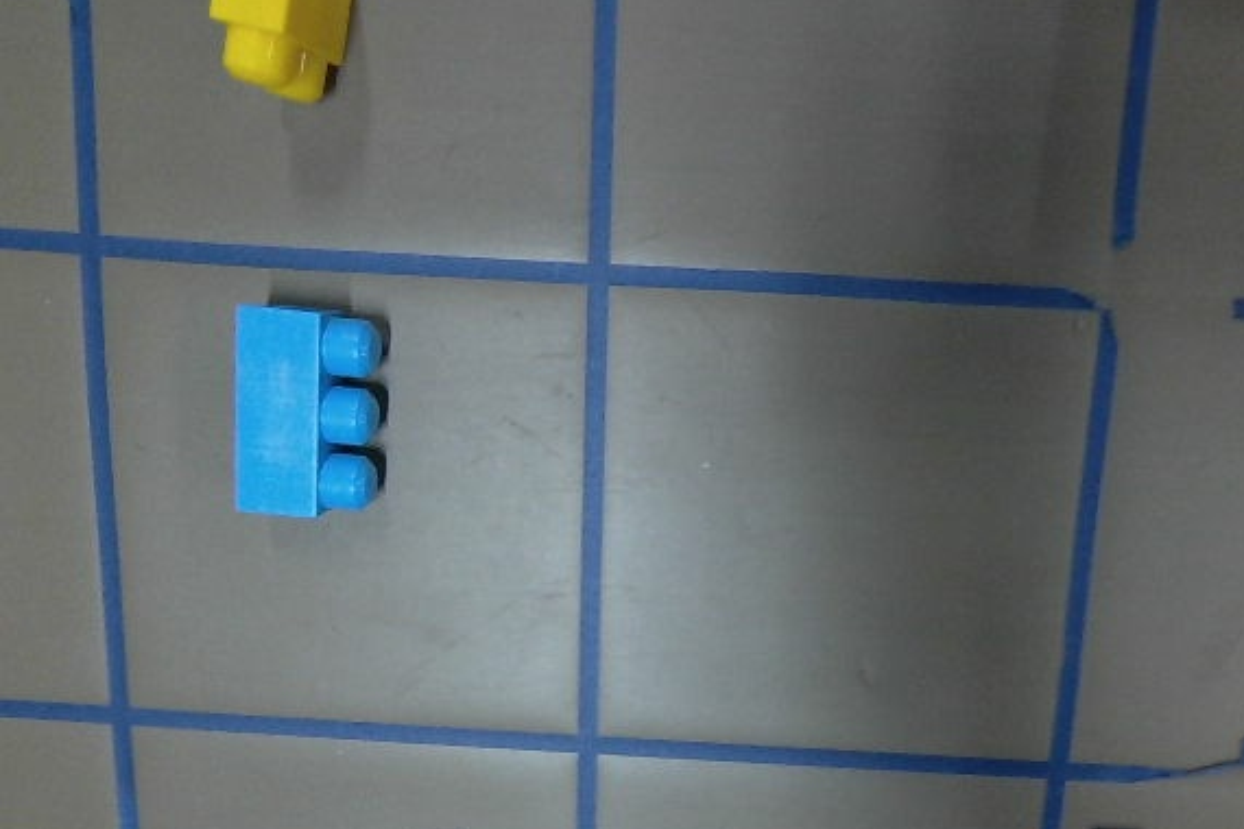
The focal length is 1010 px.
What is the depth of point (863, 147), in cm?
46.3
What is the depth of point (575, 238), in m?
0.474
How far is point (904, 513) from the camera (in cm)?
49.7
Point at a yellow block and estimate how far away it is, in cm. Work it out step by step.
Location: (284, 3)
Opposite edges: (213, 17), (345, 32)
Apparent size = √((345 - 213)² + (32 - 17)²) = 133 px
True size ≈ 5.7 cm
Distance = focal length · true size / apparent size = 1010 · 5.7 / 133 = 43.3 cm
